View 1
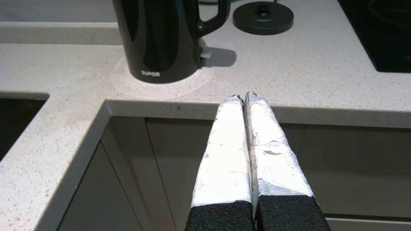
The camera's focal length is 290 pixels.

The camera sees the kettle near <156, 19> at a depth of 0.44 meters.
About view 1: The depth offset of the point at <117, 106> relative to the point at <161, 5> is 0.08 meters.
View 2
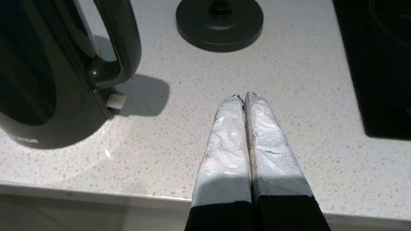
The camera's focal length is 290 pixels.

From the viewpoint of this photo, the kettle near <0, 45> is 0.22 meters away.
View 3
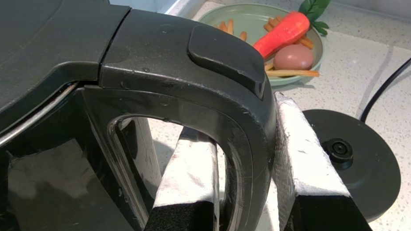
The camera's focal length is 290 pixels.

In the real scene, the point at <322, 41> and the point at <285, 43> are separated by 0.06 meters, point to point.
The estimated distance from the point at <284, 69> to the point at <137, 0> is 0.21 meters.
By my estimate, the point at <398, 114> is 0.37 meters from the camera.
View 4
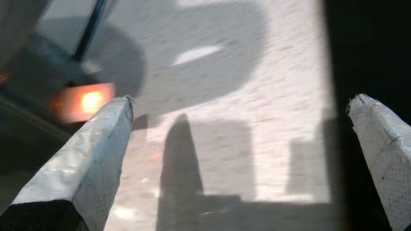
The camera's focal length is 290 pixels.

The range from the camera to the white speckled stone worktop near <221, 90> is 0.17 meters.
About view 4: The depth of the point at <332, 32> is 0.17 meters.
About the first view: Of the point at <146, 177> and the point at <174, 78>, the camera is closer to the point at <174, 78>.
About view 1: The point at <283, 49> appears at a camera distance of 0.58 meters.
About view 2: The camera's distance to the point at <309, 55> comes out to 0.44 meters.
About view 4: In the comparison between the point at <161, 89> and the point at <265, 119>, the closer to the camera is the point at <265, 119>.
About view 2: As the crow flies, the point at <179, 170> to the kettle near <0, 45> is 0.20 meters.
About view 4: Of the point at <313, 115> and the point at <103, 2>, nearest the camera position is the point at <313, 115>.
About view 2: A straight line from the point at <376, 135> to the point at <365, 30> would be 0.20 meters long.
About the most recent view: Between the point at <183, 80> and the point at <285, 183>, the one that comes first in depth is the point at <285, 183>.
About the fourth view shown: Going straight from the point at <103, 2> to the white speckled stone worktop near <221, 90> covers 0.13 meters.
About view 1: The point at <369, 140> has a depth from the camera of 0.52 meters.
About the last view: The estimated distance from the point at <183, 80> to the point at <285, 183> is 0.09 meters.
